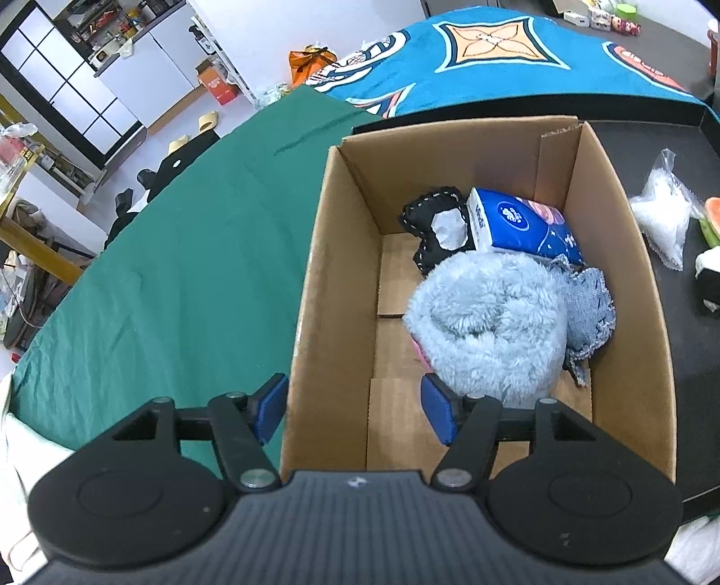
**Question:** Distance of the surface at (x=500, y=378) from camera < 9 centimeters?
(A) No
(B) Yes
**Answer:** A

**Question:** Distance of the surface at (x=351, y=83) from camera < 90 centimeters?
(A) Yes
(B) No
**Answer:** A

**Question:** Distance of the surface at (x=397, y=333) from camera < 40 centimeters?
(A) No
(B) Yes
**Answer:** B

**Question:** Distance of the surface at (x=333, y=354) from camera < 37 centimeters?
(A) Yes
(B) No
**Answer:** A

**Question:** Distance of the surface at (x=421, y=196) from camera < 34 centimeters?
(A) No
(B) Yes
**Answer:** B

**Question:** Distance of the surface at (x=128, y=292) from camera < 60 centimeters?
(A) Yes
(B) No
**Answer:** A

